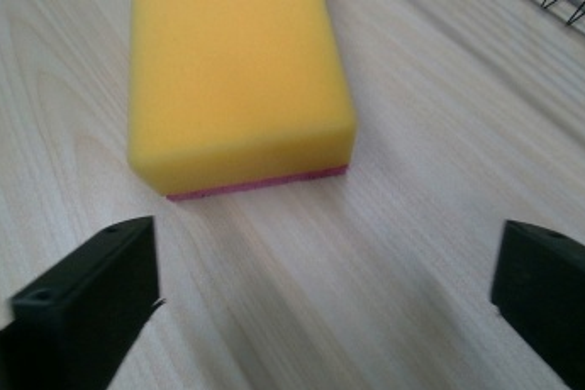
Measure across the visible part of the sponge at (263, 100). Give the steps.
Real span ≈ 6.9 cm
Opposite edges: (131, 100), (350, 100)
Apparent span = 350 − 131 = 219 px
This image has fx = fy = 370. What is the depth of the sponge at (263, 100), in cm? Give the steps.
Distance from the camera = focal length × real span ÷ apparent span = 370 × 6.9 ÷ 219 = 11.7 cm
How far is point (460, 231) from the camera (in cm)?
12.5
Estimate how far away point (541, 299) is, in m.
0.074
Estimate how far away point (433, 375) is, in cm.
11.1
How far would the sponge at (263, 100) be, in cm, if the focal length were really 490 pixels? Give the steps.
Distance from the camera = focal length × real span ÷ apparent span = 490 × 6.9 ÷ 219 = 15.4 cm
